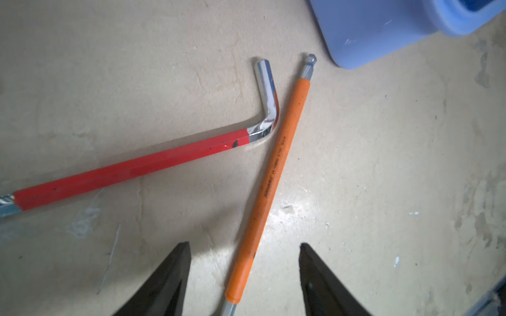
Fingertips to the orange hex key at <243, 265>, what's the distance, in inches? Right now, the orange hex key at <243, 265> is 1.4 inches from the gripper tips.
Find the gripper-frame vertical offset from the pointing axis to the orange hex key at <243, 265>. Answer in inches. For the arm to point straight at the orange hex key at <243, 265>, its up/down shift in the gripper frame is 1.2 inches down.
